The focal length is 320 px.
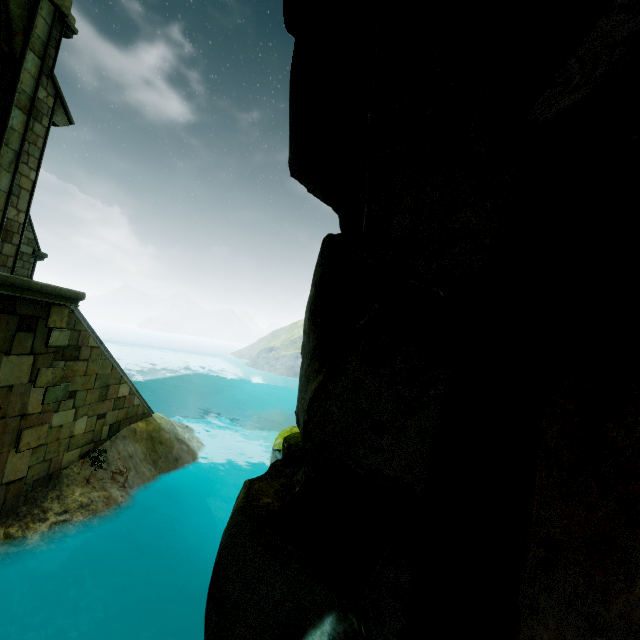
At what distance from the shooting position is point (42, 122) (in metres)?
8.23

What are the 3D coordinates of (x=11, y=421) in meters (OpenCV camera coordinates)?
(-6.09, 2.00, 6.31)

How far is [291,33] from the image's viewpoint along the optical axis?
2.36 meters

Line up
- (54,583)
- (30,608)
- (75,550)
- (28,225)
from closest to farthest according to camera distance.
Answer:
(30,608) < (54,583) < (75,550) < (28,225)

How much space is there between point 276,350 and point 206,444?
42615 millimetres

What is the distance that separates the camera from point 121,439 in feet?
31.6

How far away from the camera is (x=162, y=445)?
34.9 ft

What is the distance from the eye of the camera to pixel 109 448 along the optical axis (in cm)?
914

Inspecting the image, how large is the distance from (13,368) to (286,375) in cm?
4259

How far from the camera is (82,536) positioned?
6922 millimetres

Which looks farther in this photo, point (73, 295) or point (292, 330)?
point (292, 330)

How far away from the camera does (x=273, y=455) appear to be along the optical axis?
7379 millimetres

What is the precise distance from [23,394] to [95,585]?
394 centimetres

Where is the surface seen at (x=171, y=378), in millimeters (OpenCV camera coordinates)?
(-31411, 12374, 67688)

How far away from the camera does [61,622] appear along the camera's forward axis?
5215mm

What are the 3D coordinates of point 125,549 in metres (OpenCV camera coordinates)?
(-4.27, 5.04, 7.02)

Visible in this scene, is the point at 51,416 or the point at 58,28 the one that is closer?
the point at 51,416

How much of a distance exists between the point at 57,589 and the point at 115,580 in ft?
2.97

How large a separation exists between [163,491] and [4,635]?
15.4 feet

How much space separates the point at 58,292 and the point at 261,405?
123 ft

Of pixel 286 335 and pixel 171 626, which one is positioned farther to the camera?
pixel 286 335

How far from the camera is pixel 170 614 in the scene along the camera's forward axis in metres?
5.88

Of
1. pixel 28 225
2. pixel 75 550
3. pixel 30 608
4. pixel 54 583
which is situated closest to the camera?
pixel 30 608
